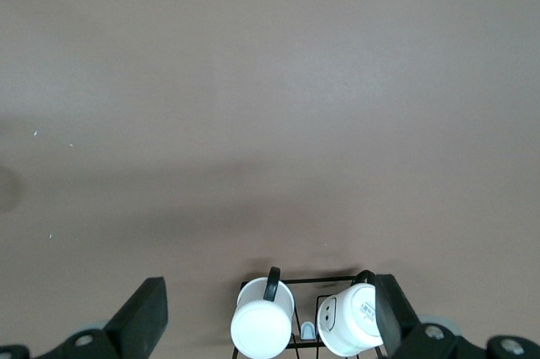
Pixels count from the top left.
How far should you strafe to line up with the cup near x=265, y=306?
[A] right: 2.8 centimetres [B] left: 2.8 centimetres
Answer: B
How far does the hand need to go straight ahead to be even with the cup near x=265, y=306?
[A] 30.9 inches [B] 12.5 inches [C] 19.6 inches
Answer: B
